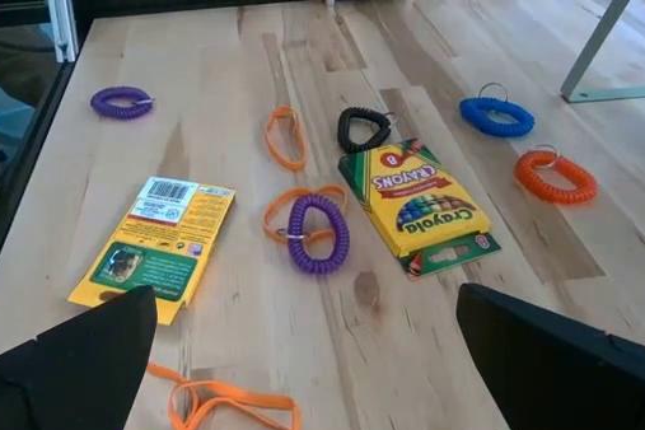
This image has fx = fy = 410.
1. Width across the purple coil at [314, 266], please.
It measures about 4.1 centimeters.
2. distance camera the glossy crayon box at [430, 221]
28.1 centimeters.
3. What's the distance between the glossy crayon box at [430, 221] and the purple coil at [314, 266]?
About 8.7 centimeters, straight-line.
